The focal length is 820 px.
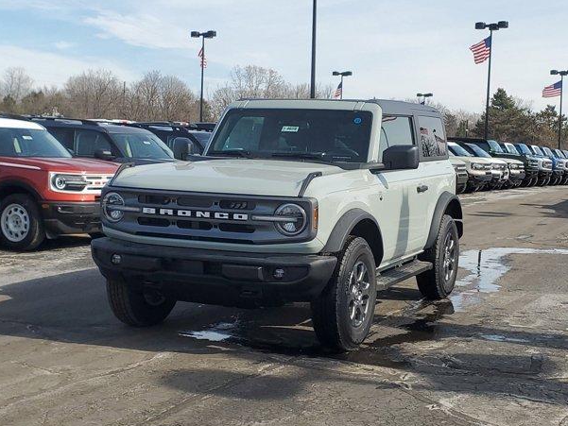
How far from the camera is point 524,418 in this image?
4.76 metres

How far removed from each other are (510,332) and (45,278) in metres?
5.05

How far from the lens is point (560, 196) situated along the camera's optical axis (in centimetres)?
2808

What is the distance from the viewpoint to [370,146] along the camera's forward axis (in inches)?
271

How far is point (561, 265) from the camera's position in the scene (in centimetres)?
1108

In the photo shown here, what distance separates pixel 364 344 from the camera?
642 cm

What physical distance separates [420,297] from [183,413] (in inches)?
174

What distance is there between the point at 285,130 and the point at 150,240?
1800 mm

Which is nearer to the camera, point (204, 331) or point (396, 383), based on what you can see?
point (396, 383)

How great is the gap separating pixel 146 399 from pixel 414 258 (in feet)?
12.4

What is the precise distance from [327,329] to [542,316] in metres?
2.71

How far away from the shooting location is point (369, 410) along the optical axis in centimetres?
484

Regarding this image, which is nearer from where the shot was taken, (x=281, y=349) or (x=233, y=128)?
(x=281, y=349)

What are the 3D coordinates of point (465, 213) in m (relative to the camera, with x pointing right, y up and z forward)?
(4.35, 0.00, 19.69)

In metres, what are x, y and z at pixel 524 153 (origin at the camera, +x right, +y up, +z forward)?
(10.75, 2.66, 36.62)

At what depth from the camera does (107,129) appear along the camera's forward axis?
14047 millimetres

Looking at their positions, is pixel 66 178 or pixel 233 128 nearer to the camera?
pixel 233 128

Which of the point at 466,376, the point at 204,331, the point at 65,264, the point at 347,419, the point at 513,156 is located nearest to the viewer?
the point at 347,419

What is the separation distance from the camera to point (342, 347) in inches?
237

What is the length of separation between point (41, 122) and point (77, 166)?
11.6ft

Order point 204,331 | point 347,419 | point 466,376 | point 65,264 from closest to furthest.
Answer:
1. point 347,419
2. point 466,376
3. point 204,331
4. point 65,264

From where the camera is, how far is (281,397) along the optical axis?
5.03 meters

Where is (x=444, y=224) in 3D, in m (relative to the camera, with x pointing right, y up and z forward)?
(1.64, -0.12, 8.38)
